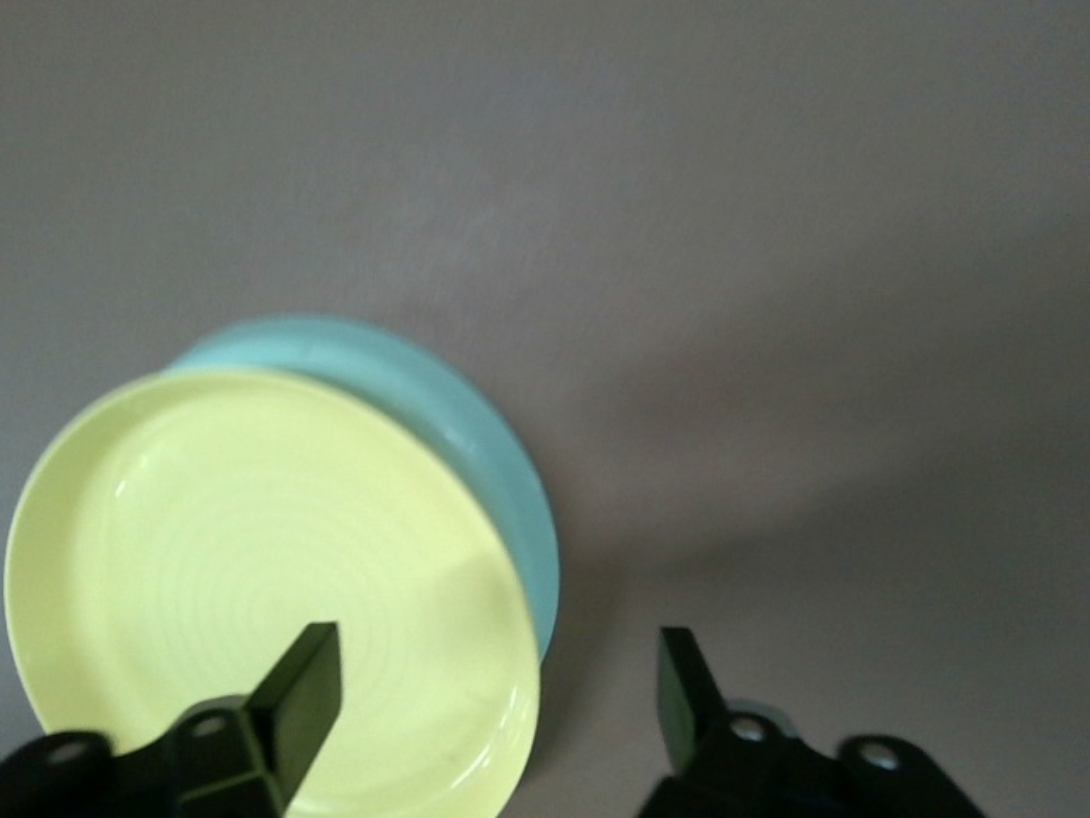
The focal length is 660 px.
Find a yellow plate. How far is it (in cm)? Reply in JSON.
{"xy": [210, 512], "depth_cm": 23.5}
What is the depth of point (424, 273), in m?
0.23
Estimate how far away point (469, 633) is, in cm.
21.7
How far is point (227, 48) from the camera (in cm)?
22.6
